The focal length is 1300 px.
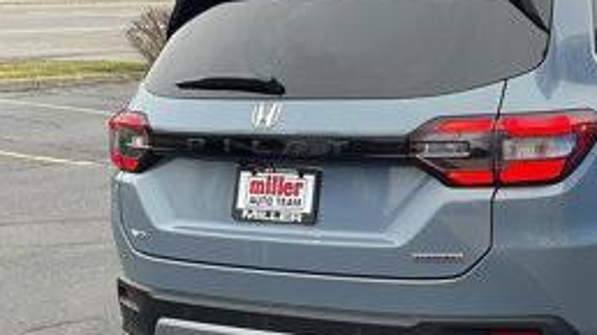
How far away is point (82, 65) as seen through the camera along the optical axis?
20.2 metres

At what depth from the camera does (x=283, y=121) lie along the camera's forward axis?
3861mm

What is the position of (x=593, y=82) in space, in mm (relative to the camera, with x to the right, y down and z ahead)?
(862, -252, 3743)

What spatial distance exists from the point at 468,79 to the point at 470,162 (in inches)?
10.1

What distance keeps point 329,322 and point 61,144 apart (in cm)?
926

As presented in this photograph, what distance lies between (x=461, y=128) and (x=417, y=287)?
47cm

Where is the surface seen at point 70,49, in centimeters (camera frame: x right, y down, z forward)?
(-424, -221, 2495)

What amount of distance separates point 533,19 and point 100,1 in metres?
43.9

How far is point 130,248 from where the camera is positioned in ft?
14.2

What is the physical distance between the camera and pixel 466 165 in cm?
357

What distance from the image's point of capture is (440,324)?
361 centimetres

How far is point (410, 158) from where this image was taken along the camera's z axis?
3626 millimetres

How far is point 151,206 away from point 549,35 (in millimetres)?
1392

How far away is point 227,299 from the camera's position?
13.1 feet

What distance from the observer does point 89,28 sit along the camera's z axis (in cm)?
3123

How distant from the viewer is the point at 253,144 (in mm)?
3919

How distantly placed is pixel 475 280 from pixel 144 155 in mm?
1279

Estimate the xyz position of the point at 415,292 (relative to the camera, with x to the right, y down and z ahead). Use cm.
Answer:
(33, 35, 363)
